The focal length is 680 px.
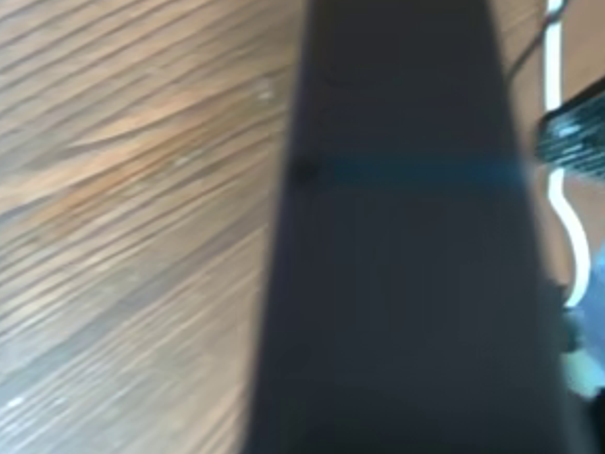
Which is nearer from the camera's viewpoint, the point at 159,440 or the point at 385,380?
the point at 385,380

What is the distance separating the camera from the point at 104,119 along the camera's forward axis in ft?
0.870

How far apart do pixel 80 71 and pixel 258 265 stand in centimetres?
14.1

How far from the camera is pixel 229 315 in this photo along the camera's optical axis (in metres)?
0.347

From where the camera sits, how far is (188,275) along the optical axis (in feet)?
1.047

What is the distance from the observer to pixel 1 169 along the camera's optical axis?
0.240 meters

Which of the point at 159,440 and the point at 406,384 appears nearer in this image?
the point at 406,384

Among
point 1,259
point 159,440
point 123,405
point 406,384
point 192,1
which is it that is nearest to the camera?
point 406,384

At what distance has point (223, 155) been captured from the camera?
316mm

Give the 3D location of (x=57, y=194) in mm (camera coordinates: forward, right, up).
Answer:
(259, -92, 13)

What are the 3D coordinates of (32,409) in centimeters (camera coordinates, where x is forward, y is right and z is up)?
(27.6, -10.6, -7.1)

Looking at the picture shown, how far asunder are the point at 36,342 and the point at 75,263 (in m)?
0.033

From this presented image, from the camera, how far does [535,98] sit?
56.3 centimetres

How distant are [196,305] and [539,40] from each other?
379 millimetres

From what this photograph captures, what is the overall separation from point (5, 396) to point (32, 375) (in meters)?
0.012

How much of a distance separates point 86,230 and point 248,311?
11.0cm

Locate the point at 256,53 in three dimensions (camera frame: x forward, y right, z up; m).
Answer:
(0.315, -0.021, 0.082)

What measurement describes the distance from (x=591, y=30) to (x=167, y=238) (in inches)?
19.88

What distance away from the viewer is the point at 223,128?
0.311m

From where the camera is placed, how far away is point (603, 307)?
3.789 feet

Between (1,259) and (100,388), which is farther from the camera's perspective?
(100,388)

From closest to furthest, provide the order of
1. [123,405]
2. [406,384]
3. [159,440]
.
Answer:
[406,384] → [123,405] → [159,440]

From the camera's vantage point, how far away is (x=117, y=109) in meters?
0.268
